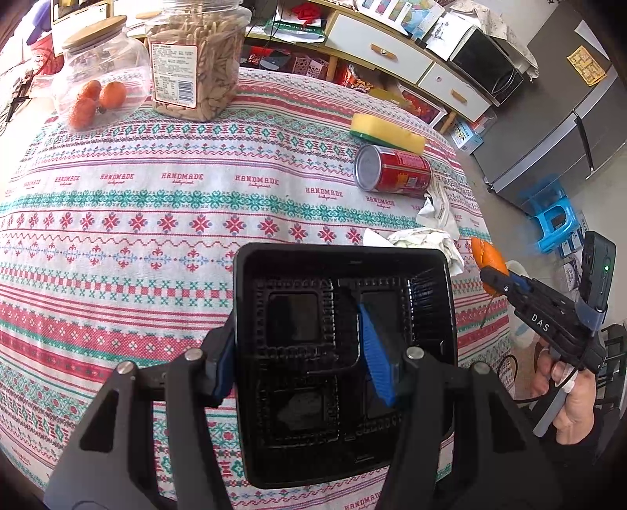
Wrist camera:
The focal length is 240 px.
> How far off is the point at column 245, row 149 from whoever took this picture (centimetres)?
Approx. 22.3 centimetres
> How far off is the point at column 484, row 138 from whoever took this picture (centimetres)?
Approx. 109.4 centimetres
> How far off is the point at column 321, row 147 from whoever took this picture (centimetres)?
Approx. 26.7 centimetres
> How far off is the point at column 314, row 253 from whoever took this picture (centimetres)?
Approx. 10.7 centimetres
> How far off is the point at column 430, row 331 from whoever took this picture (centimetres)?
Approx. 12.1 centimetres
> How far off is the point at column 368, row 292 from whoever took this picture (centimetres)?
Approx. 13.2 centimetres
